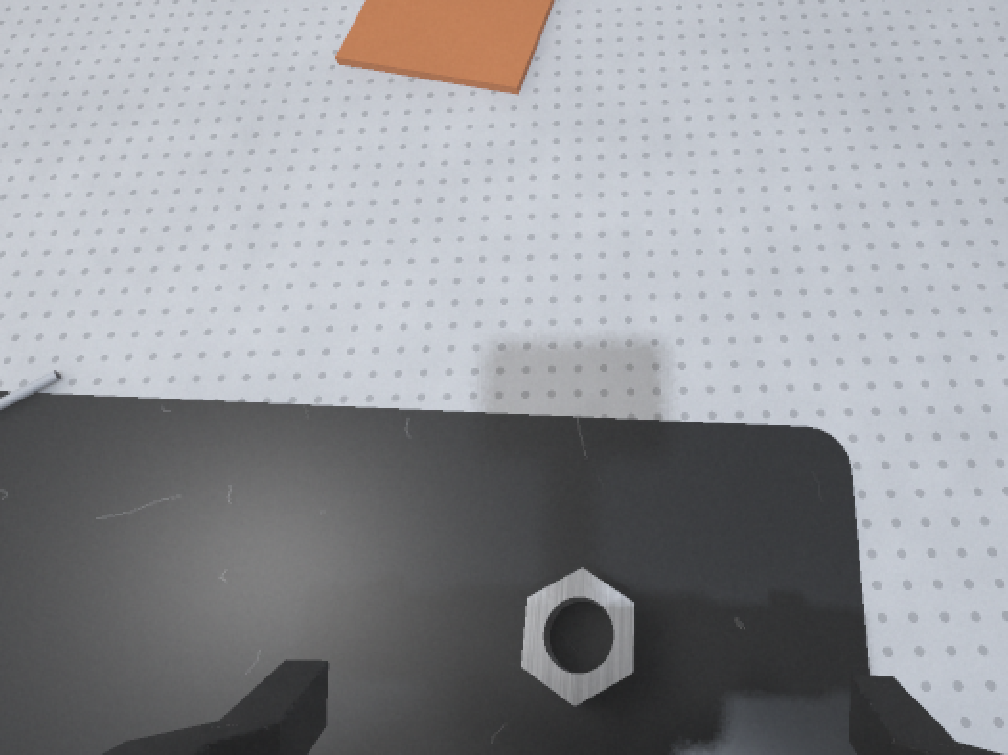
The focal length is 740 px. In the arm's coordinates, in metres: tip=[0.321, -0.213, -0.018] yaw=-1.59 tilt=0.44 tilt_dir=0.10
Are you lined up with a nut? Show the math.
Nut: at (541, 635)
Going straight down, the gripper lands at: (604, 691)
Error right in the picture ≈ -0.018 m
Error up in the picture ≈ 0.015 m
Picture right, in the arm's axes = (cos(yaw), sin(yaw)) = (cos(-1.59), sin(-1.59)) = (-0.019, -1.000)
Picture up, in the arm's axes = (-sin(yaw), cos(yaw)) = (1.000, -0.019)
Move = error right × picture right + error up × picture up = -0.018 × (-0.019, -1.000) + 0.015 × (1.000, -0.019) = (0.015, 0.018) m
Target = tip + move = (0.321, -0.213) + (0.015, 0.018) = (0.336, -0.195) m
Length of the move = √(0.015² + 0.018²) = 0.023 m
Lined up (within 0.02 m)? 0.023 ≥ 0.02, so no
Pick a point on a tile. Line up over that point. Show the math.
Tile: at (457, 12)
Going straight down, the gripper lands at: (604, 691)
Error right in the picture ≈ -0.074 m
Error up in the picture ≈ 0.282 m
Picture right, in the arm's axes = (cos(yaw), sin(yaw)) = (cos(-1.59), sin(-1.59)) = (-0.019, -1.000)
Picture up, in the arm's axes = (-sin(yaw), cos(yaw)) = (1.000, -0.019)
Move = error right × picture right + error up × picture up = -0.074 × (-0.019, -1.000) + 0.282 × (1.000, -0.019) = (0.283, 0.069) m
Target = tip + move = (0.321, -0.213) + (0.283, 0.069) = (0.604, -0.144) m
Length of the move = √(0.283² + 0.069²) = 0.291 m
Lined up before the move (within 0.02 m)? 0.291 ≥ 0.02, so no
